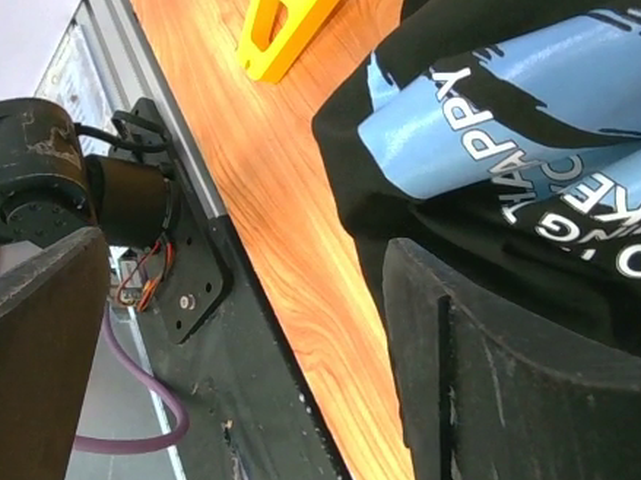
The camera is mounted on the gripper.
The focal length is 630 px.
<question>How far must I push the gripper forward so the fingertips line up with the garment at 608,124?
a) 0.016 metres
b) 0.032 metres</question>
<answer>b)</answer>
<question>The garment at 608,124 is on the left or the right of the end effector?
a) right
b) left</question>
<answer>a)</answer>
